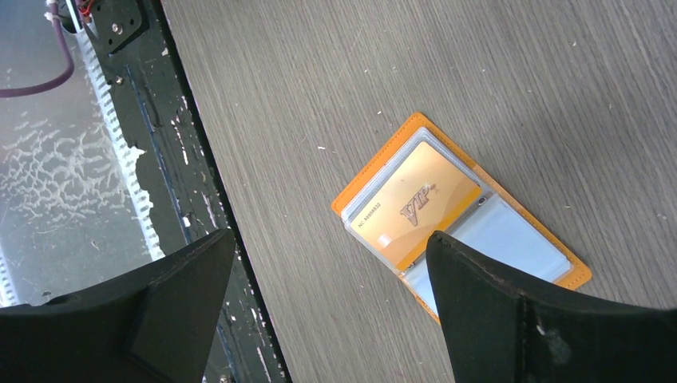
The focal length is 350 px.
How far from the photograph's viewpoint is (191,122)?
0.352 metres

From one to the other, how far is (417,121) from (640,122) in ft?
0.435

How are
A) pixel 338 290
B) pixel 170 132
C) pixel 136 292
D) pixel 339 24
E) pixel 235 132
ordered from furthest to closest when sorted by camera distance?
pixel 170 132 → pixel 235 132 → pixel 338 290 → pixel 339 24 → pixel 136 292

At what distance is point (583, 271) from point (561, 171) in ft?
0.214

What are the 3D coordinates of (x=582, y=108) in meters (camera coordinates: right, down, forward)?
(0.156, -0.055, 0.215)

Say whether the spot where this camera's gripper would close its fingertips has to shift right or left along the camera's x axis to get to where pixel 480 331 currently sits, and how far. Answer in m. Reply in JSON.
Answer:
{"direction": "right", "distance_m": 0.044}

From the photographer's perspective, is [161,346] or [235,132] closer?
[161,346]

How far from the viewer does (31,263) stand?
515mm

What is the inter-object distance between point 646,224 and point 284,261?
26.7cm

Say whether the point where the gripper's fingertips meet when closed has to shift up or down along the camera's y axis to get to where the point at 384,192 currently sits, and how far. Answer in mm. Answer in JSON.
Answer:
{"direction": "up", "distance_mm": 20}

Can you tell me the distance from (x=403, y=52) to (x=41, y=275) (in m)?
0.592

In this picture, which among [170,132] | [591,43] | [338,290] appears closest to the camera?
[591,43]

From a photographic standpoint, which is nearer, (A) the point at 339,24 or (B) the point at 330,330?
(A) the point at 339,24

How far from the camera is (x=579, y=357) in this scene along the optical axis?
5.8 centimetres

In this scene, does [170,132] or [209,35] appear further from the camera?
[170,132]

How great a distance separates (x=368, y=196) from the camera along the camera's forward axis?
0.263 meters

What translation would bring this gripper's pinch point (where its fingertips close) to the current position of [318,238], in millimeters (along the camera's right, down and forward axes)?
(-11, 19, 156)

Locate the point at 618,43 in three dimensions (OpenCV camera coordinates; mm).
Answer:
(170, -91, 204)

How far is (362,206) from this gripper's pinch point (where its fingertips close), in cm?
11.9

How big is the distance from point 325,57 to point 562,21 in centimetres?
16.6

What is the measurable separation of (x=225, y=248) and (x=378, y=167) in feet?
0.517

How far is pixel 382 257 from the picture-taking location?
10.44 inches

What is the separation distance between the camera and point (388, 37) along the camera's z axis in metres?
0.260

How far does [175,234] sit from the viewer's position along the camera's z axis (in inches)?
14.82

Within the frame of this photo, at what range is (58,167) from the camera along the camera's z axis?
0.455m

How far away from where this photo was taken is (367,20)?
265mm

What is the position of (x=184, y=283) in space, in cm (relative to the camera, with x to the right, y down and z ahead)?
(-4.4, 2.6, 10.2)
